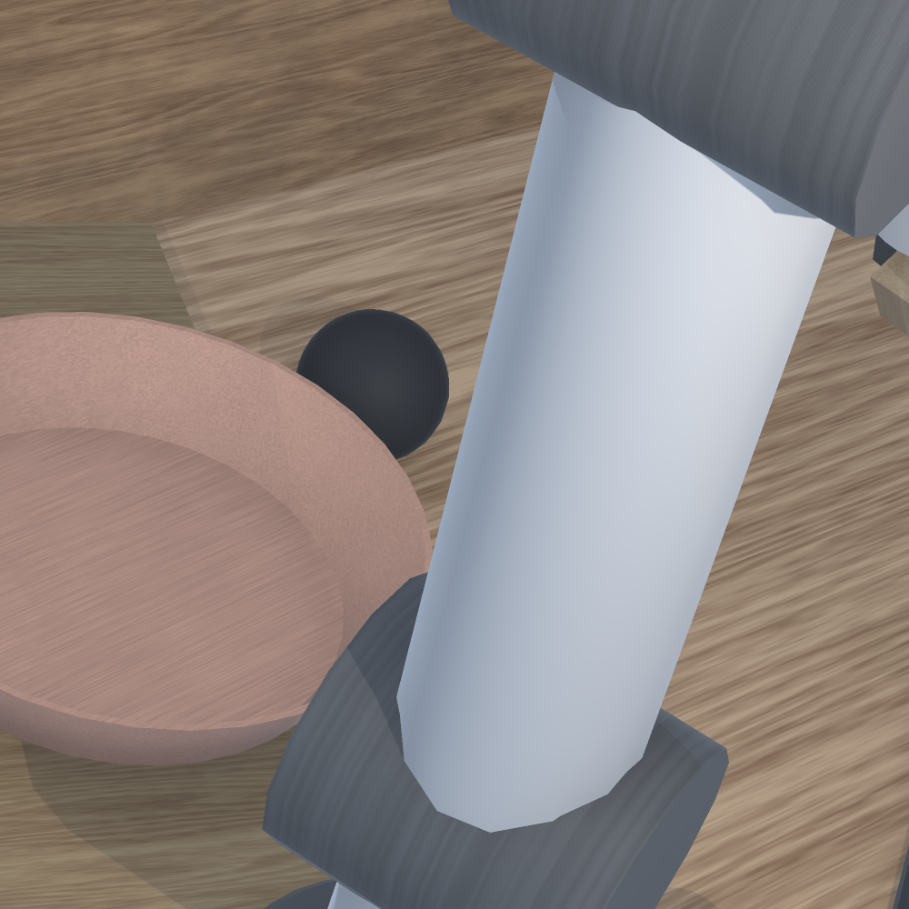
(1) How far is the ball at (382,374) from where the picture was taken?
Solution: About 47.8 in from the camera.
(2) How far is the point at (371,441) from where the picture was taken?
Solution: About 47.2 in from the camera.
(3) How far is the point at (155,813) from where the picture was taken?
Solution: About 42.2 in from the camera.
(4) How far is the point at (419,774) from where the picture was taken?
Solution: About 34.1 in from the camera.
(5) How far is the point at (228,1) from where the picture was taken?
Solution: About 71.5 in from the camera.
